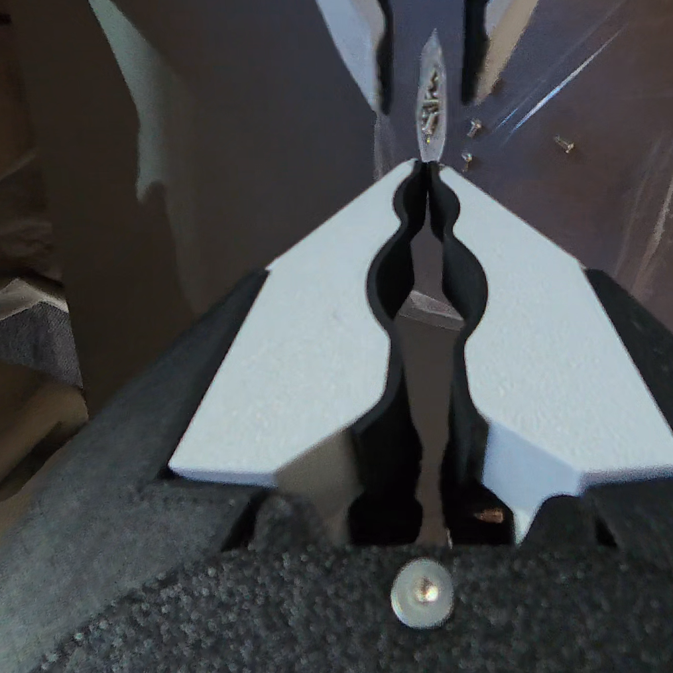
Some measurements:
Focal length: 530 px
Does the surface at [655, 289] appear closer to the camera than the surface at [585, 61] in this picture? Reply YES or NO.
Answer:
NO
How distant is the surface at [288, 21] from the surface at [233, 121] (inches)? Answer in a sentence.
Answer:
distance from the surface at [233, 121] to the surface at [288, 21] is roughly 2 inches
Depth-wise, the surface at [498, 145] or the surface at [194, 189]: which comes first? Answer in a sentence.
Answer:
Of the surface at [498, 145] and the surface at [194, 189], the shallower in depth is the surface at [498, 145].
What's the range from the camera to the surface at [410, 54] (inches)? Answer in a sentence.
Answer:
From the lens, the surface at [410, 54] is about 8 inches away.
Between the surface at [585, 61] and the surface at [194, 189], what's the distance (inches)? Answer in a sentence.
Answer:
The 3D distance between the surface at [585, 61] and the surface at [194, 189] comes to 8 inches.
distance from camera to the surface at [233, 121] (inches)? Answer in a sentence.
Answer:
Looking through the camera, the surface at [233, 121] is about 10 inches away.
